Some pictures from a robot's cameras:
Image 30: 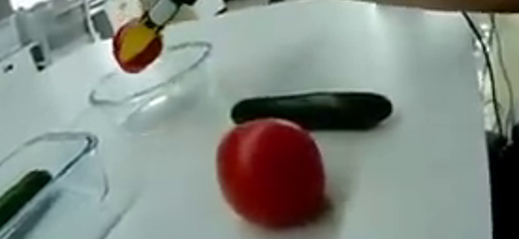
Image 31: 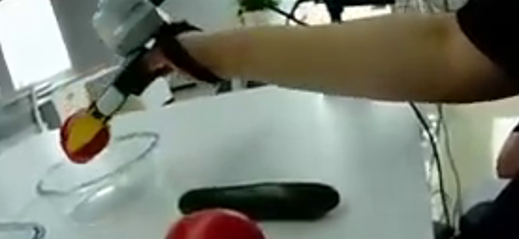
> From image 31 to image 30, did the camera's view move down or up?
Down
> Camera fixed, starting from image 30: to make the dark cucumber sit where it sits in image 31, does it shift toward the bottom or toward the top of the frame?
Toward the bottom
